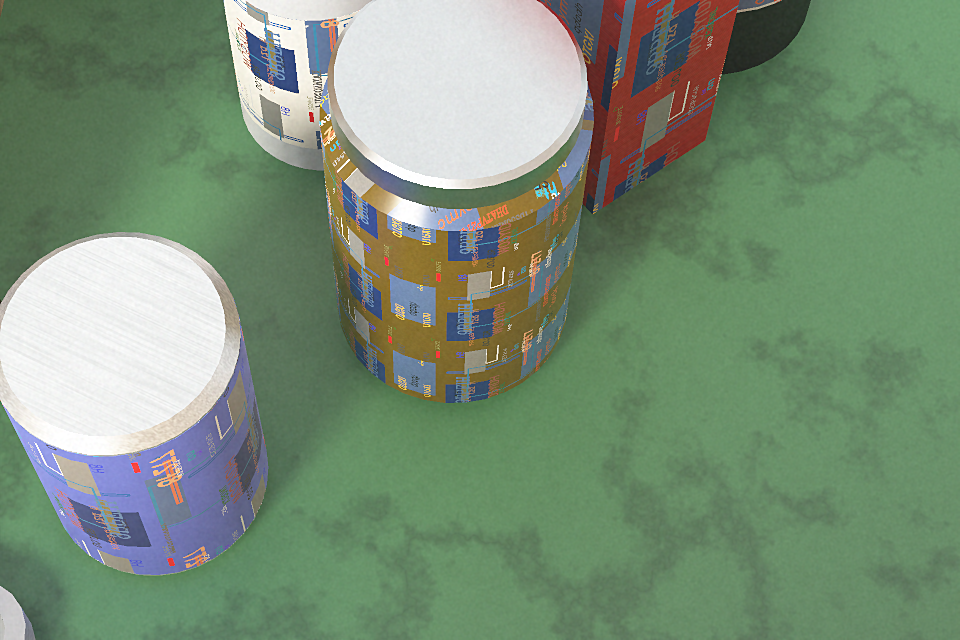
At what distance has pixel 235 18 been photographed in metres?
0.623

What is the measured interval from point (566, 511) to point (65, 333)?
0.623 ft

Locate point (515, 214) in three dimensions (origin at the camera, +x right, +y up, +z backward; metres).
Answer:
(0.010, 0.031, -0.530)

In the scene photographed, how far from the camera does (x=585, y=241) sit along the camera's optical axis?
0.672m

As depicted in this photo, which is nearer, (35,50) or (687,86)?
(687,86)

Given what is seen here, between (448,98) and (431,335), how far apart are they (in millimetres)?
95

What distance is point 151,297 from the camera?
53.3 centimetres

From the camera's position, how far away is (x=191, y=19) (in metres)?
0.716

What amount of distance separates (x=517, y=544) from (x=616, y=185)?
0.144 metres

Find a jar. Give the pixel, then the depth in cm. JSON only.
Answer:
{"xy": [454, 189], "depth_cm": 51.4}

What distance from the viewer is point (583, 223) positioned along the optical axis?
0.676 meters

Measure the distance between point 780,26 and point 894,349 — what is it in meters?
0.135

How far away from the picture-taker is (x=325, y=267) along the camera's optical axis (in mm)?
665

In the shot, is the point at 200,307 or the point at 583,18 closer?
the point at 200,307

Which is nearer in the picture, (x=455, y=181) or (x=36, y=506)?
(x=455, y=181)

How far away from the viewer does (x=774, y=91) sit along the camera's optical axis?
70.6cm

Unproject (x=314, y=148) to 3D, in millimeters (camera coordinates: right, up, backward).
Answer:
(-62, 64, -671)

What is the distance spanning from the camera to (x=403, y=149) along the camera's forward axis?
51.7 centimetres
